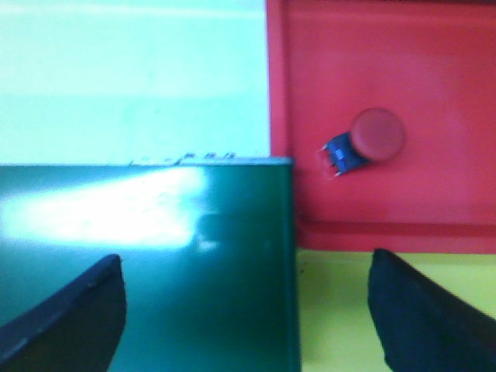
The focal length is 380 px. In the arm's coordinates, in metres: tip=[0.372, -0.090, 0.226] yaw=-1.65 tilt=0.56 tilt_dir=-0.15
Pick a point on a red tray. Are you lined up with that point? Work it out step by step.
Red tray: at (415, 60)
Going straight down, the gripper lands at: (245, 267)
Offset right in the picture ≈ 0.160 m
Offset up in the picture ≈ 0.180 m
Picture right, in the arm's axes = (cos(yaw), sin(yaw)) = (cos(-1.65), sin(-1.65)) = (-0.079, -0.997)
Picture up, in the arm's axes = (-sin(yaw), cos(yaw)) = (0.997, -0.079)
Move = offset right * picture right + offset up * picture up = 0.160 * (-0.079, -0.997) + 0.180 * (0.997, -0.079) = (0.167, -0.174) m
Target = tip + move = (0.372, -0.090) + (0.167, -0.174) = (0.539, -0.264) m
Length of the move = sqrt(0.167^2 + (-0.174)^2) = 0.241 m
Lined up (within 0.02 m)? 0.241 >= 0.02, so no
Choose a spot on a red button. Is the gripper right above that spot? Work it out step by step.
Red button: at (377, 131)
Going straight down, the gripper lands at: (245, 267)
Offset right in the picture ≈ 0.091 m
Offset up in the picture ≈ 0.089 m
Picture right, in the arm's axes = (cos(yaw), sin(yaw)) = (cos(-1.65), sin(-1.65)) = (-0.079, -0.997)
Picture up, in the arm's axes = (-sin(yaw), cos(yaw)) = (0.997, -0.079)
Move = offset right * picture right + offset up * picture up = 0.091 * (-0.079, -0.997) + 0.089 * (0.997, -0.079) = (0.082, -0.098) m
Target = tip + move = (0.372, -0.090) + (0.082, -0.098) = (0.454, -0.188) m
Length of the move = sqrt(0.082^2 + (-0.098)^2) = 0.128 m
Lined up (within 0.02 m)? 0.128 >= 0.02, so no
